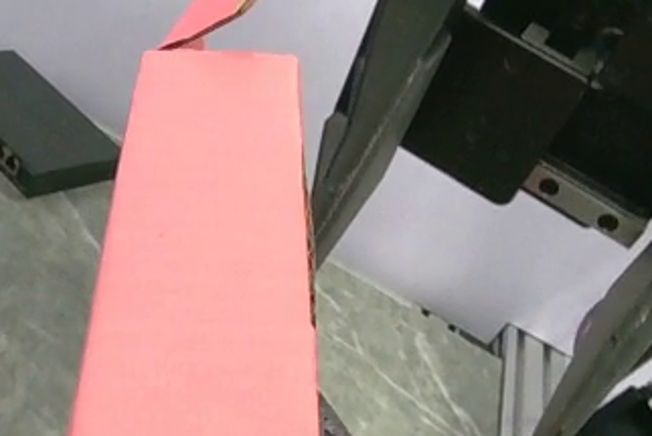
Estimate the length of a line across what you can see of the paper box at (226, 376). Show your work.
True size: about 2.4 cm
Endpoints: (82, 376), (314, 376)
Size in pixels = 314 - 82 = 232 px
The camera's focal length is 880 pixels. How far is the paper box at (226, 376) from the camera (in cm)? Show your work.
Depth = focal length * true size / size in pixels = 880 * 2.4 / 232 = 9.1 cm
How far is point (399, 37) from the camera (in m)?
0.210
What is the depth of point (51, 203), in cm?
68.7
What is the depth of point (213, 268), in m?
0.102
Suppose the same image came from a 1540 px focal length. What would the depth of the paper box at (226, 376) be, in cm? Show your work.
Depth = focal length * true size / size in pixels = 1540 * 2.4 / 232 = 15.9 cm
